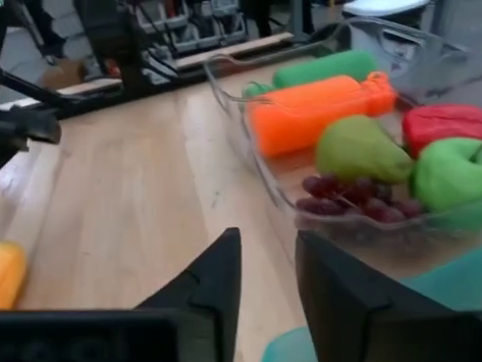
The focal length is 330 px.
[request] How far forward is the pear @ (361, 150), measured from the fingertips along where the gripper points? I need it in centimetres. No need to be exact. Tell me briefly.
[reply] Around 19cm to go.
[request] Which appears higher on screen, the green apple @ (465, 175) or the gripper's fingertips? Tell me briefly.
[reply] In the picture, the green apple @ (465, 175) appears higher than the gripper's fingertips.
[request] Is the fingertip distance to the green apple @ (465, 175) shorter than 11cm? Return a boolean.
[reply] False
